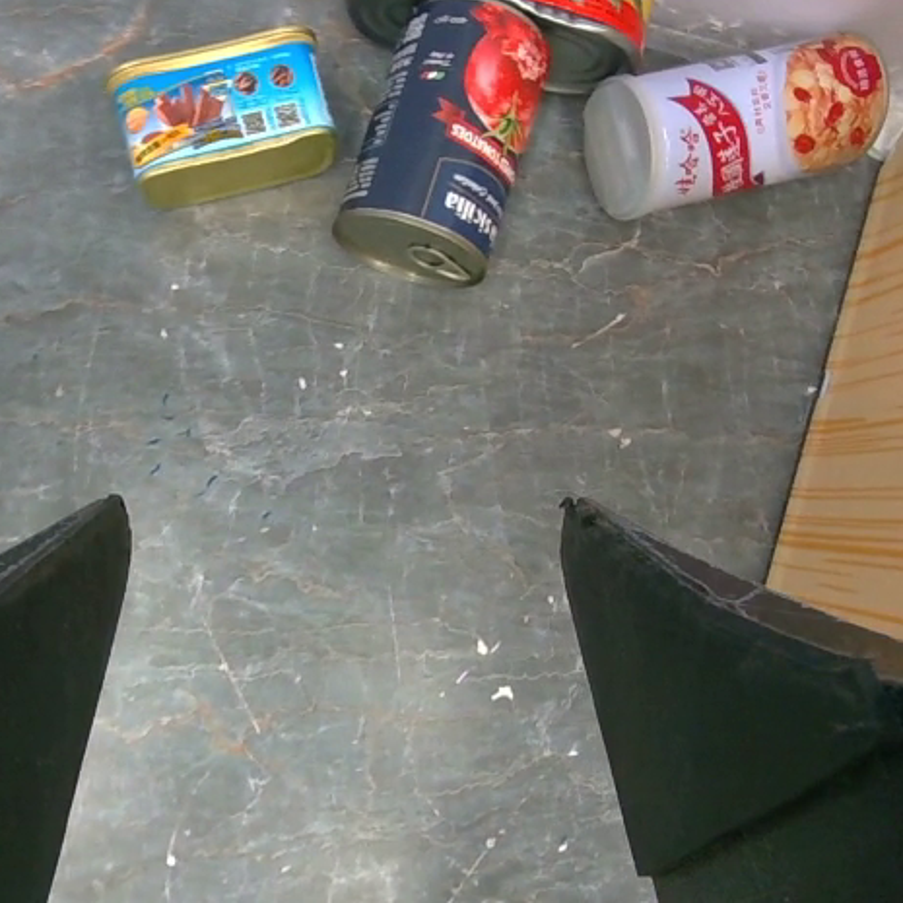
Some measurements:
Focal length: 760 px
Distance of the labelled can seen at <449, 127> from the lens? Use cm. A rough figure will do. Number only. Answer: 32
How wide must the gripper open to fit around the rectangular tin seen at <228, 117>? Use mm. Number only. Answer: 91
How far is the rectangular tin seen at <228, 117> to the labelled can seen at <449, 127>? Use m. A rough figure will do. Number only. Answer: 0.10
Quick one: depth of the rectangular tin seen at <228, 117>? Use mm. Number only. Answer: 333
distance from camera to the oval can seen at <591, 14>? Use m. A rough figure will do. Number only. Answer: 0.33
